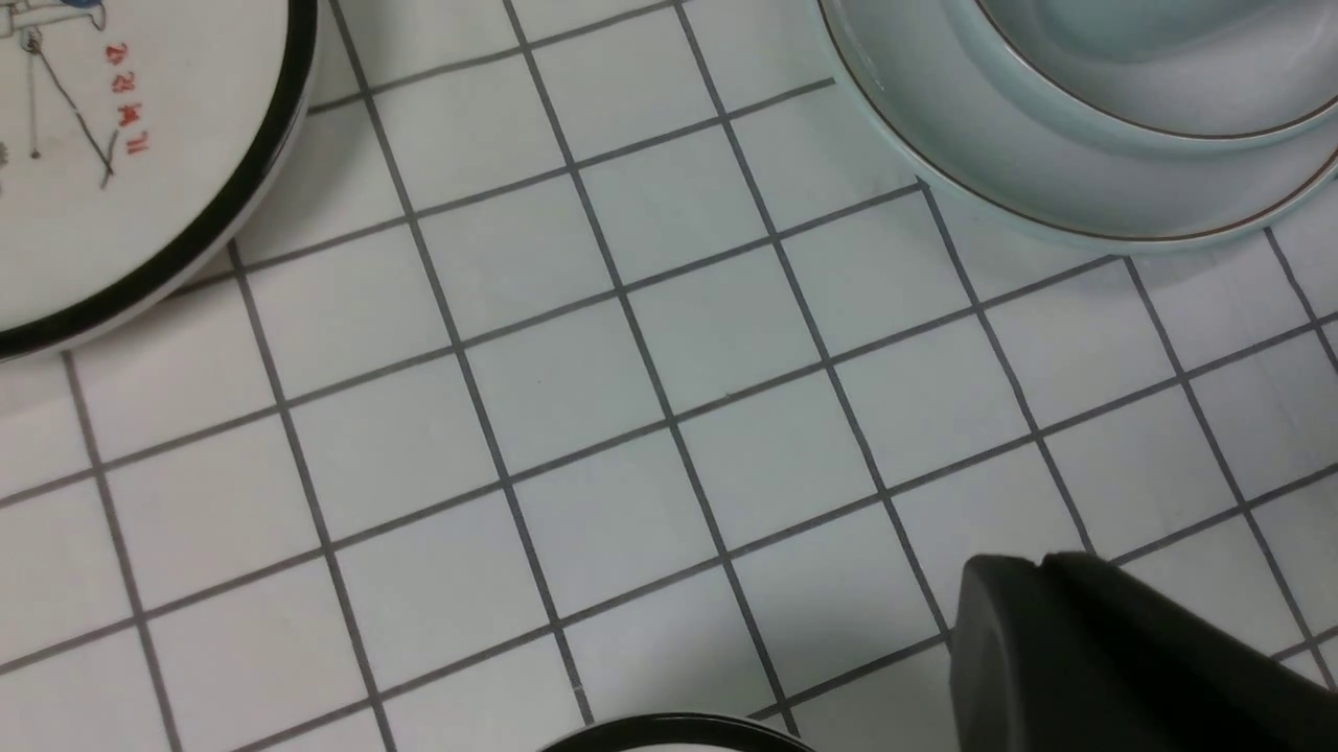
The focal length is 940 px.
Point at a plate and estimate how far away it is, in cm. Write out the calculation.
Position in the image: (1116, 202)
Edges: (836, 72), (1289, 208)
Size in the image = √((1289 - 836)² + (208 - 72)²) = 473 px
Actual size ≈ 13.6 cm
Depth = focal length · actual size / size in the image = 940 · 13.6 / 473 = 27.0 cm
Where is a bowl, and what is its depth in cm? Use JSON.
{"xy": [1186, 76], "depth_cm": 28.1}
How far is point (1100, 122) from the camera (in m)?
0.23
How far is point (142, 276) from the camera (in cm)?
22.9
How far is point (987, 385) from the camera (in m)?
0.27
